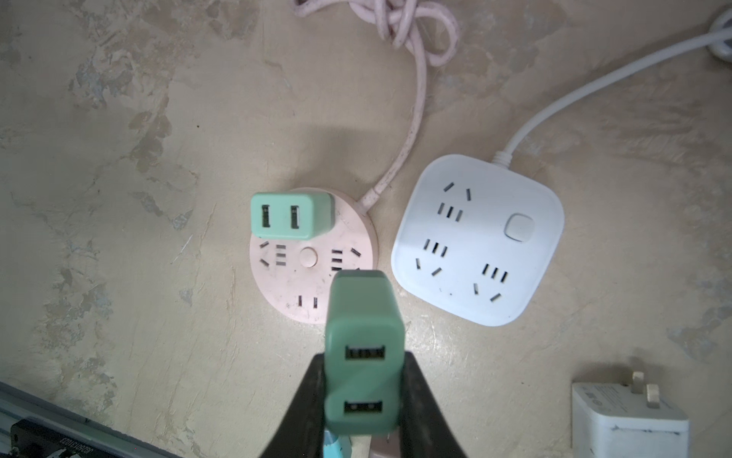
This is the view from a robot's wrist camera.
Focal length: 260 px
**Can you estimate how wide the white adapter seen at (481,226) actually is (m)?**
0.097 meters

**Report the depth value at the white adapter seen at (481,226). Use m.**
0.171 meters

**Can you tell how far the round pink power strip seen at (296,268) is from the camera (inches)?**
7.9 inches

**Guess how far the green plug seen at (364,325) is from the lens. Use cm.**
8.0 centimeters

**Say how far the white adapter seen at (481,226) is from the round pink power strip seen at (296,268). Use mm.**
137 millimeters

